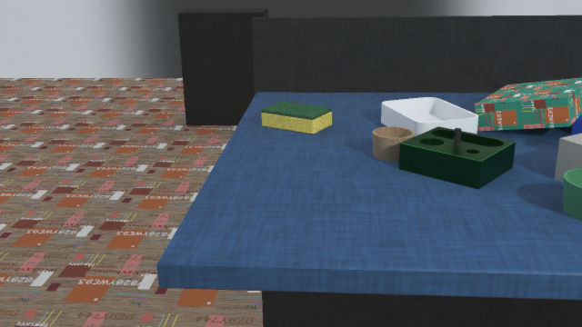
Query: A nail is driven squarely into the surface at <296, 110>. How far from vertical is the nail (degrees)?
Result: 2
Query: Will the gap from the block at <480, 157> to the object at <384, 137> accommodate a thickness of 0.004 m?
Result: Yep.
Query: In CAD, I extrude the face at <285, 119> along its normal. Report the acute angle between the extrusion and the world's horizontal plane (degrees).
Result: 1
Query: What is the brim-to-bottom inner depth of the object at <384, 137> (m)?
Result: 0.027
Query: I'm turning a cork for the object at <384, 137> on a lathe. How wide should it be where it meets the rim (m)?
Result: 0.054
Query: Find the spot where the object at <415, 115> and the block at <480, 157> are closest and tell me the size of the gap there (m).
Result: 0.034
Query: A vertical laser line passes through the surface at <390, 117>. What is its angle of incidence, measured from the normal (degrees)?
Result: 90
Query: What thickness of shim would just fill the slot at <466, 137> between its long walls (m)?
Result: 0.038
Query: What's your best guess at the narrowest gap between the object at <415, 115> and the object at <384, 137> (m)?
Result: 0.043
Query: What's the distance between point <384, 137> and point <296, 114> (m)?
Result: 0.197
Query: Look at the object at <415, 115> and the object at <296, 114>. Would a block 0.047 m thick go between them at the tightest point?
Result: Yep.
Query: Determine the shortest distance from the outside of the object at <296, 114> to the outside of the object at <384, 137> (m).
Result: 0.128
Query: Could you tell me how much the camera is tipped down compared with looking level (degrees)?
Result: 20
